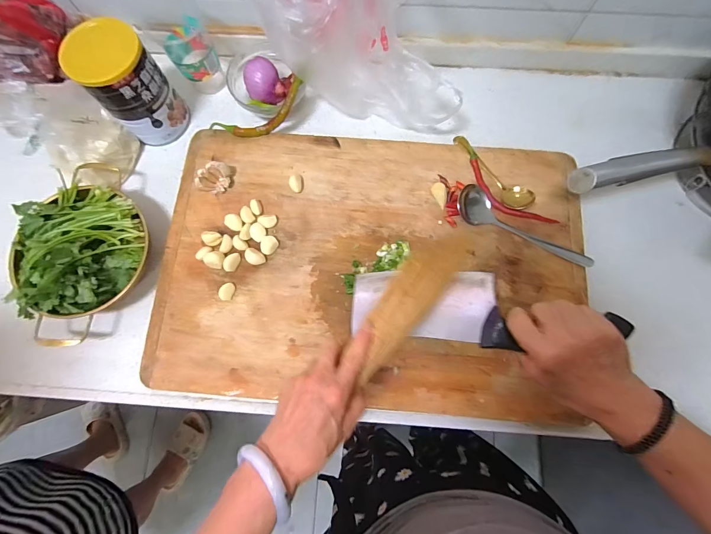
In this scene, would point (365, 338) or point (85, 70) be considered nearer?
point (365, 338)

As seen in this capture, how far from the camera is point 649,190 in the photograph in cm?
56.3

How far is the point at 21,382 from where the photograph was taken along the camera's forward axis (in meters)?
0.475

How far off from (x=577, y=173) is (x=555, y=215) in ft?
0.424

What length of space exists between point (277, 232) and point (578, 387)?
15.81 inches

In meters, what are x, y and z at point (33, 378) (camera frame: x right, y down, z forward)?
(-0.452, 0.156, 0.473)

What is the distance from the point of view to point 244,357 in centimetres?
45.5

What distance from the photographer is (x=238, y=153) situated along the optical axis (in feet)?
1.731

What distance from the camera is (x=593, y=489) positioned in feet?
2.525

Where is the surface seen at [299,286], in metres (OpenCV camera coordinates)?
(-0.080, 0.027, 0.481)

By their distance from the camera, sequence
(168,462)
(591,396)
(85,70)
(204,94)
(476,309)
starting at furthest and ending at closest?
1. (168,462)
2. (204,94)
3. (85,70)
4. (476,309)
5. (591,396)

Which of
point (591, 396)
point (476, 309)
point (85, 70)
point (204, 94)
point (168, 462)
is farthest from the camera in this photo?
point (168, 462)

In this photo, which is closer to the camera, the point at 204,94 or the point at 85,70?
the point at 85,70

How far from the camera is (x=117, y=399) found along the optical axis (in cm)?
46.1

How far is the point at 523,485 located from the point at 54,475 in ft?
3.099

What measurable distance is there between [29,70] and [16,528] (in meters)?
0.741

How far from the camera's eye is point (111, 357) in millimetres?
475

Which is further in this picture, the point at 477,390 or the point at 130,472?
the point at 130,472

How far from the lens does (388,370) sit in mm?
448

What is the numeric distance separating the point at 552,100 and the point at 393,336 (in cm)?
49.8

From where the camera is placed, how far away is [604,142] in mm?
567

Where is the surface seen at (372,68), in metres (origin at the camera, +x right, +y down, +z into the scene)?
(0.025, -0.287, 0.487)

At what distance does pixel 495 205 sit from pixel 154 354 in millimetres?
525
